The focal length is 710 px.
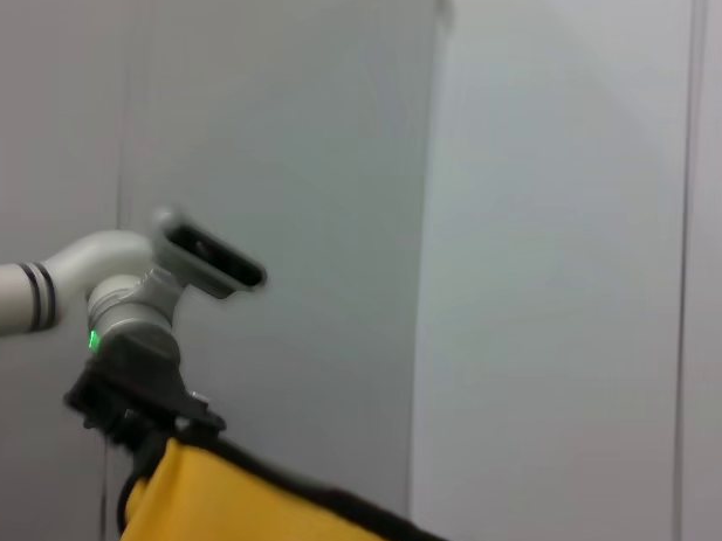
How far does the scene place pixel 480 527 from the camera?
0.836 metres

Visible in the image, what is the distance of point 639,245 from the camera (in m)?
0.683

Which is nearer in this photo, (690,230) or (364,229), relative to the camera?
(690,230)

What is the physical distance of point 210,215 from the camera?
810 millimetres

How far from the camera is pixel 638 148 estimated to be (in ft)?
2.304

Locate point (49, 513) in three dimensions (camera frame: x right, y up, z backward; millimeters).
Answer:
(-319, -250, -737)

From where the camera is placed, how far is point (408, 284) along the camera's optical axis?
0.946m

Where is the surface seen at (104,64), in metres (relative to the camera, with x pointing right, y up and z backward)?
(-0.269, 0.217, -0.753)

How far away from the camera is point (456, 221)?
3.045 feet

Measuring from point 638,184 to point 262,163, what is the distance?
416 mm

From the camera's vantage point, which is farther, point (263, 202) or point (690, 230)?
point (263, 202)

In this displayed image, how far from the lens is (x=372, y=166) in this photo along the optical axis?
917mm

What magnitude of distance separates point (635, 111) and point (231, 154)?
43.9cm

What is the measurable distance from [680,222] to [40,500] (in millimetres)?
684

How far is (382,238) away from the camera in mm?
925

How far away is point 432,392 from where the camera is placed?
3.064ft

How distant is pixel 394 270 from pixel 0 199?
0.465 meters

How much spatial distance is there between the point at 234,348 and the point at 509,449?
33.5 centimetres

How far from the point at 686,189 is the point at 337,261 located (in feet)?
1.346

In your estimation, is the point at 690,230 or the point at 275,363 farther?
the point at 275,363

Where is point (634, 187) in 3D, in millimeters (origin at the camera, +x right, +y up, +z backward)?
(269, 82, -699)
